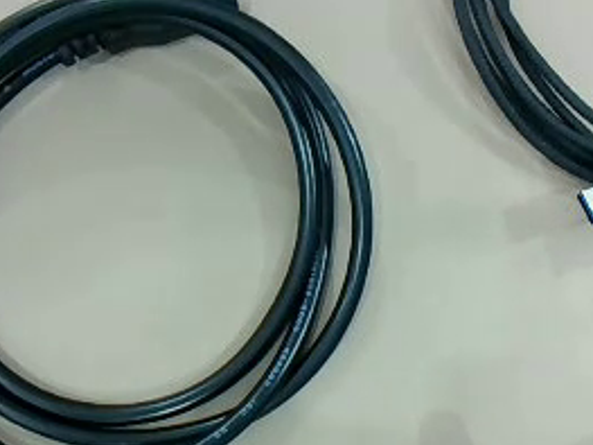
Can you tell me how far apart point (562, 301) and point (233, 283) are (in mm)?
114

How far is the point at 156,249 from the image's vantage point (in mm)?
255

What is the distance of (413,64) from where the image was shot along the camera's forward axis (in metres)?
0.282

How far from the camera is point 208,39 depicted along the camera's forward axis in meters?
0.254

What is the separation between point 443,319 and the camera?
26.6 cm

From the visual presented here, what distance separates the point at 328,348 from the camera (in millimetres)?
250

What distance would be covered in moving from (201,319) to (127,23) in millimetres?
96

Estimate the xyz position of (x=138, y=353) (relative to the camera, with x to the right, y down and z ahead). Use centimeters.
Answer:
(-4.9, 4.0, 24.8)

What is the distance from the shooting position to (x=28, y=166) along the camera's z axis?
25.4 centimetres

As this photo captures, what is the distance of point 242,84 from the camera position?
0.887ft

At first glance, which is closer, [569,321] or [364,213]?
[364,213]

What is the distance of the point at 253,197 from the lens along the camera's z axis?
263mm

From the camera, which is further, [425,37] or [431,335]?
[425,37]

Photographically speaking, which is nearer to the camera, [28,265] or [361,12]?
[28,265]

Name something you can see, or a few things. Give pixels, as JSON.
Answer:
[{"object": "cables", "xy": [330, 211]}]

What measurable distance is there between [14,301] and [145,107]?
0.076 meters

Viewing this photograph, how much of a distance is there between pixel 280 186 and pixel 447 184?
57 mm

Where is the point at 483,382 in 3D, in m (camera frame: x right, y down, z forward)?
(0.063, 0.053, 0.264)
